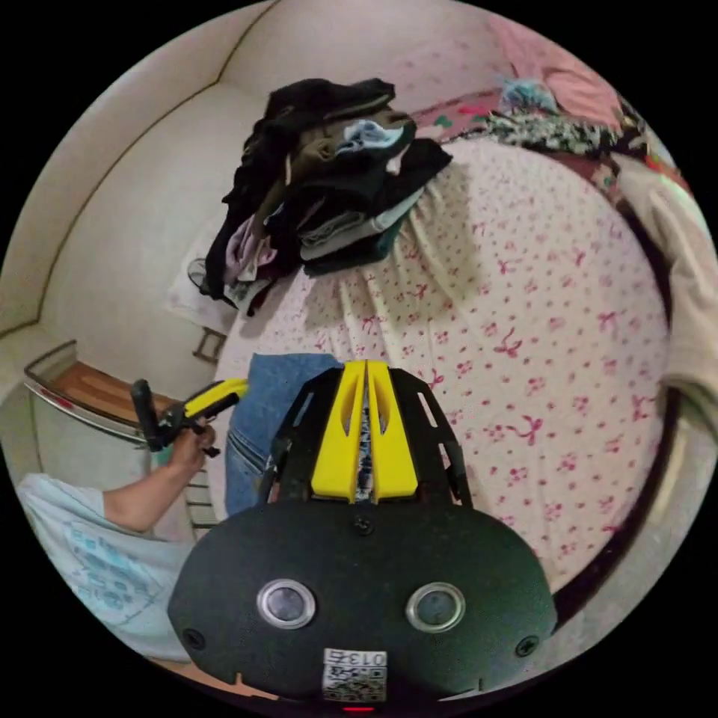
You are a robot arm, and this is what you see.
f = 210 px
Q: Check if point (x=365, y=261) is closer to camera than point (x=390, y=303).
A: No
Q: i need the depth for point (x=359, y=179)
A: About 0.233 m
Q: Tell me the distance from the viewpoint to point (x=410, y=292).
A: About 0.338 m
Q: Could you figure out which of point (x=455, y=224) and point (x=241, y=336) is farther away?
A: Point (x=241, y=336)
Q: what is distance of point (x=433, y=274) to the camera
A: About 0.318 m
